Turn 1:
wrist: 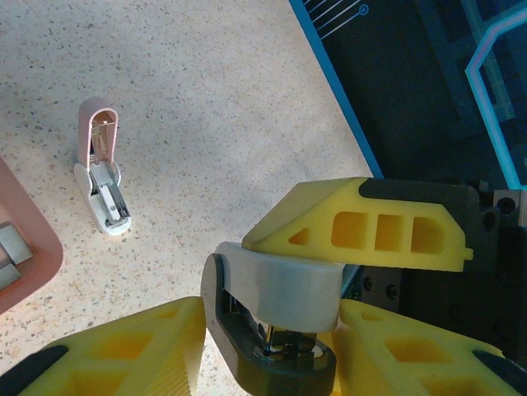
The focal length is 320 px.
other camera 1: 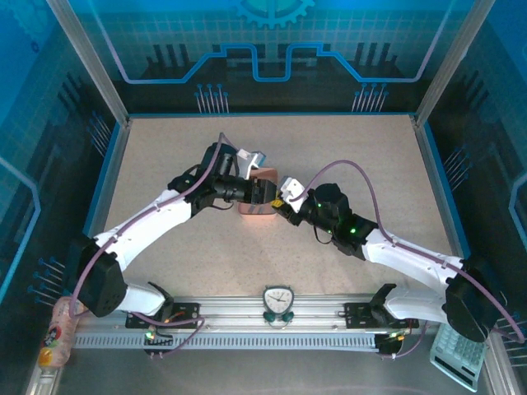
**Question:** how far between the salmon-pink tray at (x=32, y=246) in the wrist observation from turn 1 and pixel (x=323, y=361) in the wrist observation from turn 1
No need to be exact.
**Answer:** 9 inches.

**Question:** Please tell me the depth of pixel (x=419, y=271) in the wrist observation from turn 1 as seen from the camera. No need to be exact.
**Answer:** 5 inches.

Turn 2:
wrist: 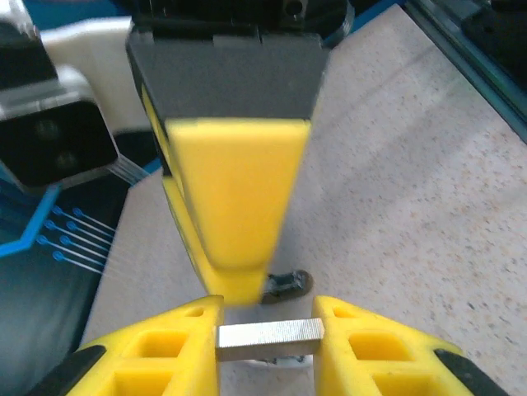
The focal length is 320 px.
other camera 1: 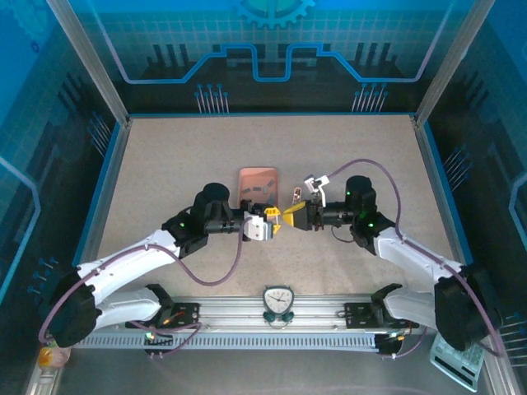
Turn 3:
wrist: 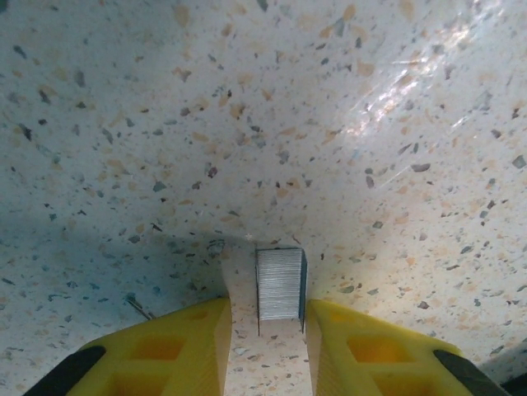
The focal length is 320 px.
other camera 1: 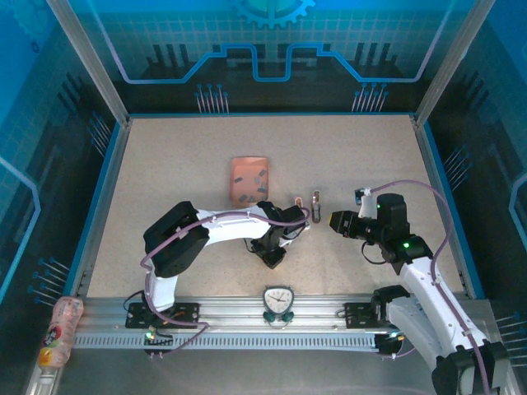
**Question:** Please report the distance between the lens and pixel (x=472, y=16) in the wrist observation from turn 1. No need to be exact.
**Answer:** 20 inches.

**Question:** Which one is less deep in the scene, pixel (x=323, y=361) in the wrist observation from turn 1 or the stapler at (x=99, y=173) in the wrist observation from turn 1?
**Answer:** Pixel (x=323, y=361) in the wrist observation from turn 1.

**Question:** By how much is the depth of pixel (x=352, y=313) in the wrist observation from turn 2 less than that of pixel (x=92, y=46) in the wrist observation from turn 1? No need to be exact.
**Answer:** 9 inches.

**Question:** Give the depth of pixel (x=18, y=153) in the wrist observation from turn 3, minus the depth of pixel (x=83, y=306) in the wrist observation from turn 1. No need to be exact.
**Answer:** -7 inches.

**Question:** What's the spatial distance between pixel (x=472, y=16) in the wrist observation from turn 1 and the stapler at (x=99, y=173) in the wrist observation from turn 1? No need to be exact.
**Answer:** 23 inches.

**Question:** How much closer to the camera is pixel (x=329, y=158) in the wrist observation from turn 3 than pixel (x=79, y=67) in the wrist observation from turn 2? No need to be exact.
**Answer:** 2 inches.

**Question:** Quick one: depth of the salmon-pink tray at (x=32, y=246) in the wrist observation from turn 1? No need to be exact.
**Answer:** 9 inches.

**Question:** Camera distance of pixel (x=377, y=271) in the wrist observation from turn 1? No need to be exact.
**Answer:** 6 inches.

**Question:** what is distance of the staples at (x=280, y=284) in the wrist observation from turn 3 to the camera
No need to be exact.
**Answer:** 3 inches.

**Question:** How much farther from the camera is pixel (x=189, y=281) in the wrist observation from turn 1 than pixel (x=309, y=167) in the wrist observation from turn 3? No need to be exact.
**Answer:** 10 inches.

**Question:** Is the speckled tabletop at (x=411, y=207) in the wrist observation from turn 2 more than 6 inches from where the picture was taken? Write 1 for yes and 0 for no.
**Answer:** 1

